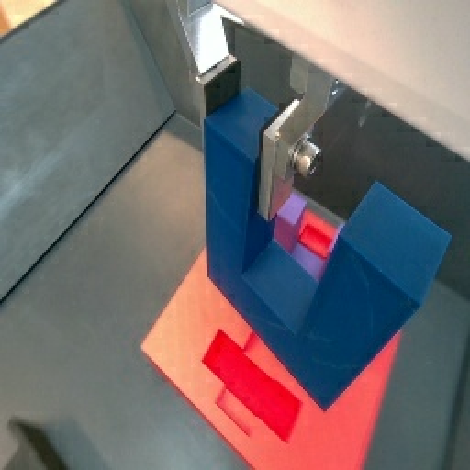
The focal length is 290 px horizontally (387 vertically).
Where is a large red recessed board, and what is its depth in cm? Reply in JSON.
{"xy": [199, 333], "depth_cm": 32.1}
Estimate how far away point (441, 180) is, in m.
0.34
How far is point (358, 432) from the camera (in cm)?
27.5
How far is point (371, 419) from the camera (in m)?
0.28
